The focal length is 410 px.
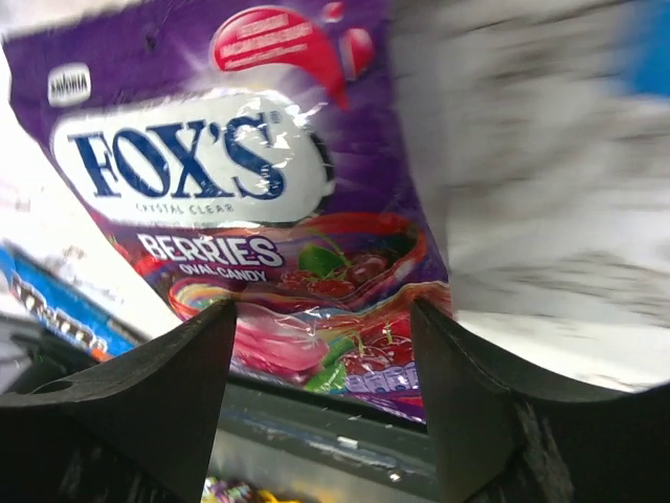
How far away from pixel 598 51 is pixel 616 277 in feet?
0.20

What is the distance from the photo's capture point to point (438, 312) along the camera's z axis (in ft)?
0.40

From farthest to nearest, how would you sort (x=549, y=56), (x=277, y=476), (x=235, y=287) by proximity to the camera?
(x=277, y=476), (x=235, y=287), (x=549, y=56)

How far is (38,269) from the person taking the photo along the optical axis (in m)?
0.29

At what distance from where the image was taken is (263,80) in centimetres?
8.2

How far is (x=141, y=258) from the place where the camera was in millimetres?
138

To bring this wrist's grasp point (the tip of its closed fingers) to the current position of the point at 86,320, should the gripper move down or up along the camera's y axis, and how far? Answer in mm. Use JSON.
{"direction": "down", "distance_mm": 29}

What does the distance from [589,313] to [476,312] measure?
34 millimetres

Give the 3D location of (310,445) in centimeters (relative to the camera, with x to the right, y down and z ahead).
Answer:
(-2.3, 16.3, 34.8)

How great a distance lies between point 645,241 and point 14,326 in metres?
0.62

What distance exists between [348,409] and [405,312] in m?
0.17

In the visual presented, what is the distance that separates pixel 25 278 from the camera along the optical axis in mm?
285

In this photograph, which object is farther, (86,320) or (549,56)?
(86,320)

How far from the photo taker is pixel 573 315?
0.416 ft

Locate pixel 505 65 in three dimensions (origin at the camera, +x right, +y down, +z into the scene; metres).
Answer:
(0.034, -0.038, 0.083)

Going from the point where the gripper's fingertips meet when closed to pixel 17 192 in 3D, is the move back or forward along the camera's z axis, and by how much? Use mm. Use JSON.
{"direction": "forward", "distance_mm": 68}

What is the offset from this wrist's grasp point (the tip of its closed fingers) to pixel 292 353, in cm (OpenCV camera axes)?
(-1.1, 1.7, 0.2)

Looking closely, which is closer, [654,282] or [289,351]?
[654,282]

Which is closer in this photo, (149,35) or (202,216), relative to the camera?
(149,35)

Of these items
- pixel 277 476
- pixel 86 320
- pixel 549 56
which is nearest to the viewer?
pixel 549 56

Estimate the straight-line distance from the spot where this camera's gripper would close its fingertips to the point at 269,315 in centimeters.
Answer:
2.0

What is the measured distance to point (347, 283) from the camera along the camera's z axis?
0.387ft

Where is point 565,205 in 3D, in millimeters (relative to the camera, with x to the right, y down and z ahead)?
(56, -12, 101)

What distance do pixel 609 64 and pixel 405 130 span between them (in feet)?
0.14

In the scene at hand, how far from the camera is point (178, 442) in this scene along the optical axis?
3.70 inches

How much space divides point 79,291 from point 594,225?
1.067ft

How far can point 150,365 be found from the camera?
86 mm
